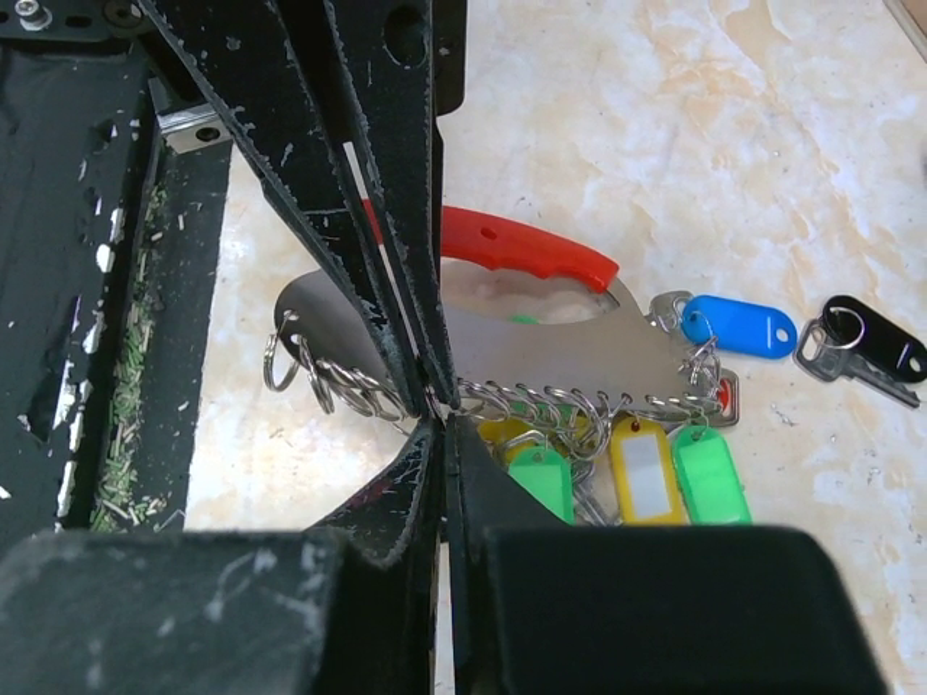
<question>Would the blue tag at (751, 329) be too wide to fit between fingers spread 0.04 m apart? Answer yes or no.</question>
<answer>No.</answer>
<question>In this wrist-camera shot, is the black-tagged key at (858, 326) to the right or the left of the yellow tag at (642, 456)?</question>
<answer>Right.</answer>
<question>In this photo, with respect to the glossy green tag at (710, 484), does the black-tagged key appear left or right?</question>
<answer>Right.</answer>
<question>On the screen, to get to the glossy green tag at (710, 484), which vertical direction does the black-tagged key need to take?</question>
<answer>Down.</answer>
<question>To get to the black-tagged key, does the yellow tag at (642, 456) need to travel up or down in the frame?</question>
<answer>Up.</answer>
